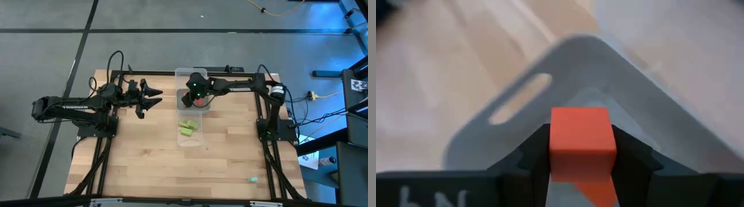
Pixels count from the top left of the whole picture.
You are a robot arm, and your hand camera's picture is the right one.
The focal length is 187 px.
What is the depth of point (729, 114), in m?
0.156
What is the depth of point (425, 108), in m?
0.249
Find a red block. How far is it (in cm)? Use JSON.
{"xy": [581, 143], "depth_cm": 8.6}
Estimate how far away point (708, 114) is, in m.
0.160
